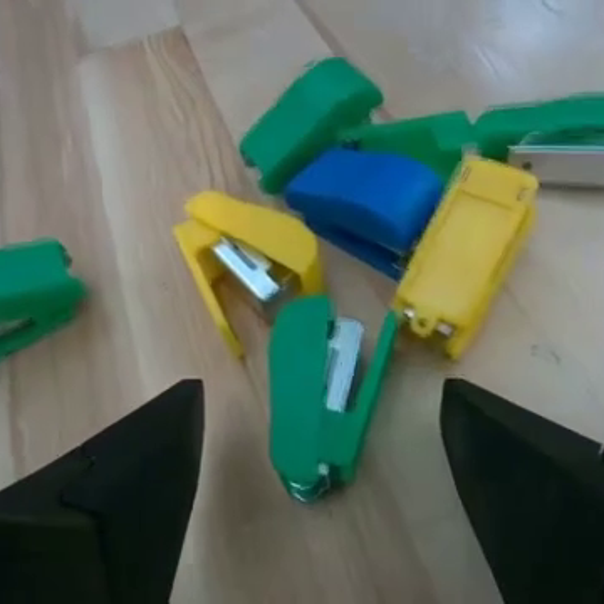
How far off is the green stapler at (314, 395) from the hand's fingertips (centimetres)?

0.8cm.

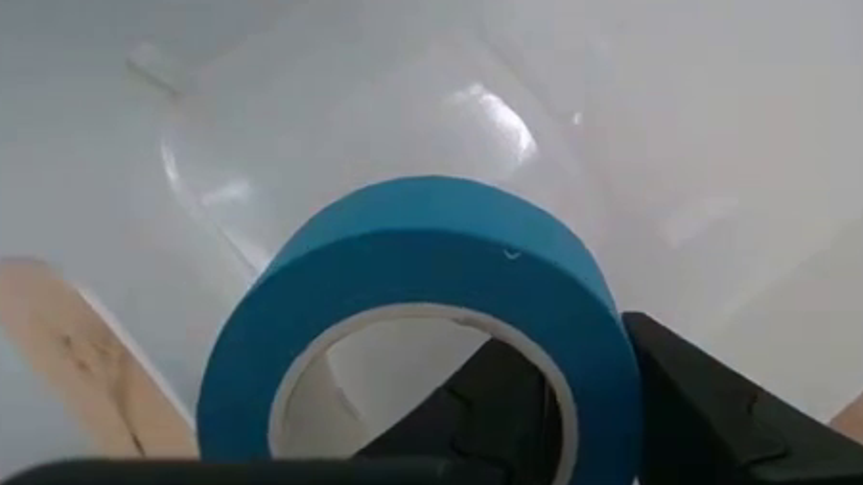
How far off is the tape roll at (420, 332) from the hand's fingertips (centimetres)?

5.3cm.

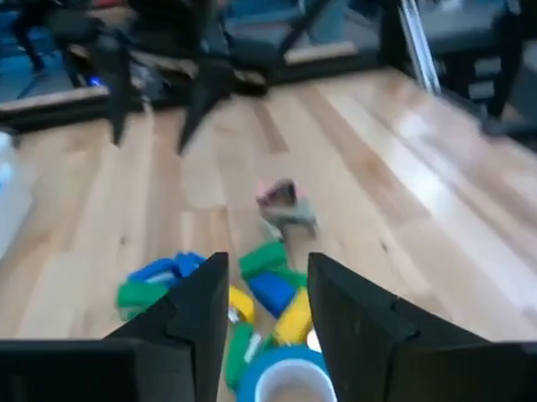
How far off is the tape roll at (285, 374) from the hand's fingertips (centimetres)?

12.5cm.

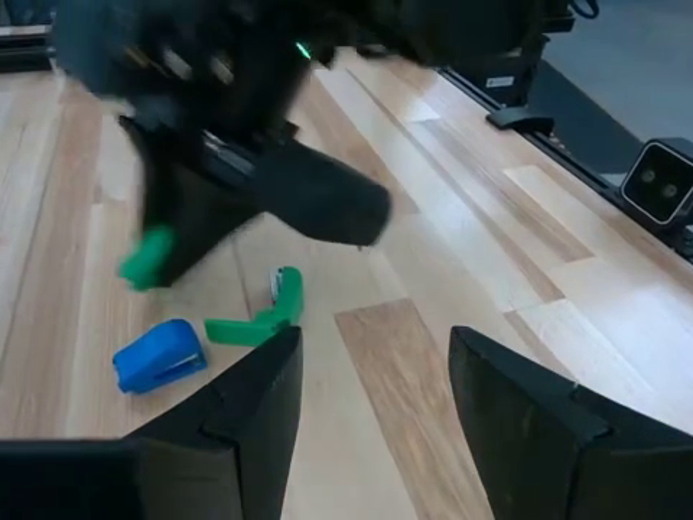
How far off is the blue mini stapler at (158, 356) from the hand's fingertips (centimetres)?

13.6cm.

